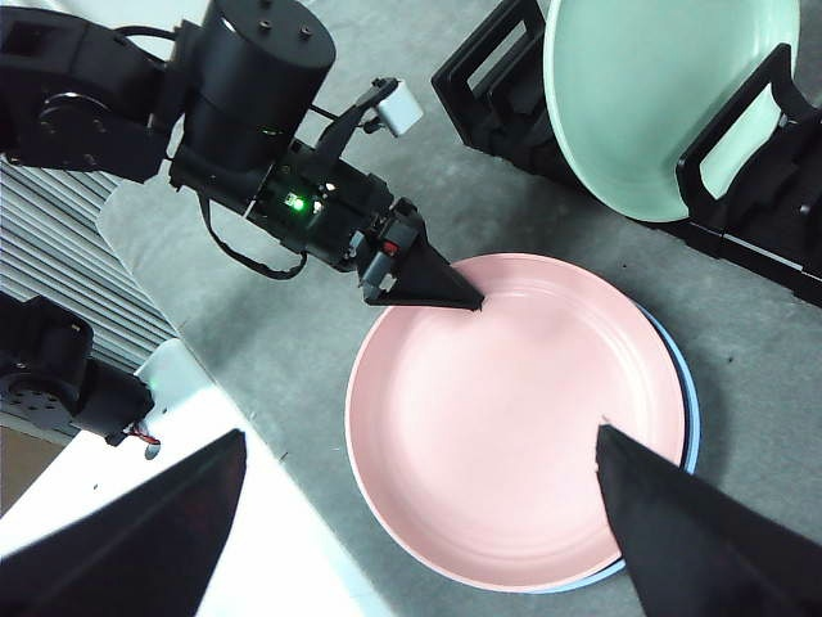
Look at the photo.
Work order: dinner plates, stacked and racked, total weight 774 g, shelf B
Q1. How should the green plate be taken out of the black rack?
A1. grip its rim and lift it straight out

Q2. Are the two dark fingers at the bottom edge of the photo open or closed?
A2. They are open, with a wide gap between them.

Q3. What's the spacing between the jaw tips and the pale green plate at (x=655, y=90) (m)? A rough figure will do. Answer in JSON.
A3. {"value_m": 0.34}

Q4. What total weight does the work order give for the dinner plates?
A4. 774 g

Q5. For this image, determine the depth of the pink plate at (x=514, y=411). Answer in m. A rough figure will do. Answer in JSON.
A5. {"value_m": 0.39}

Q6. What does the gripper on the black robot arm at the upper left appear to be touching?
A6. the rim of the pink plate

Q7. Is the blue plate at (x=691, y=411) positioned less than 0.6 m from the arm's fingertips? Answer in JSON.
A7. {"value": true}

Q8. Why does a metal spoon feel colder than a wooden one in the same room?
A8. Metal conducts heat away from your hand faster than wood does.

